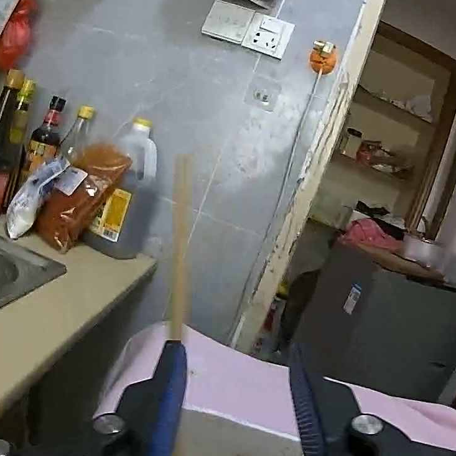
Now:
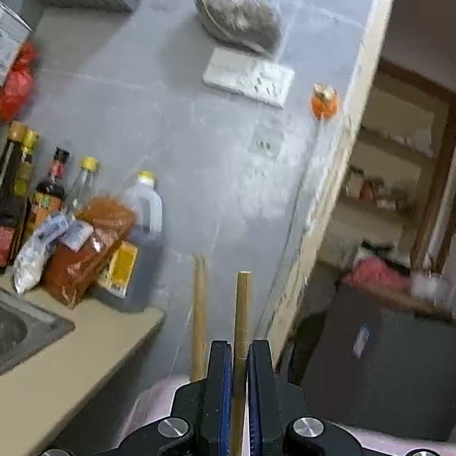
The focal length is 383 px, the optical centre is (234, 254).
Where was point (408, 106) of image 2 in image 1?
[409, 72]
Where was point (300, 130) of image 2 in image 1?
[297, 83]
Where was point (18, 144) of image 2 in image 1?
[14, 92]
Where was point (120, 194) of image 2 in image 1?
[115, 141]
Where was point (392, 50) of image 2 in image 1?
[395, 15]
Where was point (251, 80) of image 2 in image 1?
[250, 33]
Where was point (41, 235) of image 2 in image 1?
[36, 180]
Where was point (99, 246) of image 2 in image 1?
[92, 192]
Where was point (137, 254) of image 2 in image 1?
[130, 200]
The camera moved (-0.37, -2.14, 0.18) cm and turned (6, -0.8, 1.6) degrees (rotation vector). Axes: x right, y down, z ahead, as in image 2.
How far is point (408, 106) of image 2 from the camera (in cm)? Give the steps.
Same point in image 1: (409, 72)
Lens distortion: too large to triangulate
Estimated depth ≈ 197.8 cm
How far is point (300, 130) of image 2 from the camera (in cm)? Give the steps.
Same point in image 1: (297, 83)
Lens distortion: too large to triangulate
Estimated depth ≈ 71.5 cm
